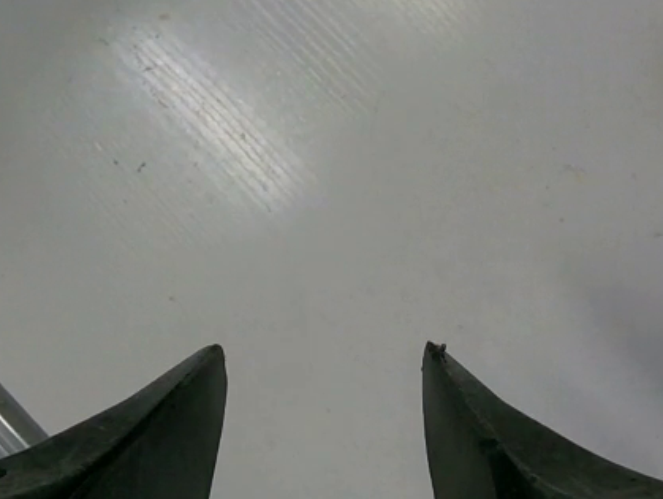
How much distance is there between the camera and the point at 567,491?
64 mm

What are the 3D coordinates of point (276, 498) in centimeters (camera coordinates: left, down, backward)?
(3.3, 14.7, -35.9)

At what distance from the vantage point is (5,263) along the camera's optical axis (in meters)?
0.384

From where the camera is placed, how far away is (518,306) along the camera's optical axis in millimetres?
301

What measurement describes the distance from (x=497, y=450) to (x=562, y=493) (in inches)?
0.80

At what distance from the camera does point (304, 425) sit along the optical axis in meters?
0.346

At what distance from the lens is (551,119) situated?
28.4 centimetres

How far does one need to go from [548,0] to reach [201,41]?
0.555 feet

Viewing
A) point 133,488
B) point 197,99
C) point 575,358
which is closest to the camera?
point 133,488

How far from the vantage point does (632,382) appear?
292mm

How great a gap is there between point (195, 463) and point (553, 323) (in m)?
0.225

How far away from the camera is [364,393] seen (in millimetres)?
332

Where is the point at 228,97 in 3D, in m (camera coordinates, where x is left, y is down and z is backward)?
(0.053, -0.078, -0.326)

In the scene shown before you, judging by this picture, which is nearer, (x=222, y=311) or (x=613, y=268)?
(x=613, y=268)

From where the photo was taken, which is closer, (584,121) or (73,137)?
(584,121)

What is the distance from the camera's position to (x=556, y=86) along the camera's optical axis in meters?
0.281

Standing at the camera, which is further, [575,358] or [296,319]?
[296,319]

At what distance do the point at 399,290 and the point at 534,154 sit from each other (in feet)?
0.303

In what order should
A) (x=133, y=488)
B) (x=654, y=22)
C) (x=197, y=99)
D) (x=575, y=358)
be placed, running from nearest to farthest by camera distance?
(x=133, y=488)
(x=654, y=22)
(x=575, y=358)
(x=197, y=99)

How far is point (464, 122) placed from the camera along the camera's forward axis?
295mm

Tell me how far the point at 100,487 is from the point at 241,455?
0.302 meters

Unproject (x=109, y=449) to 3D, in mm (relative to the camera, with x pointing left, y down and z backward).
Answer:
(31, 28, -85)
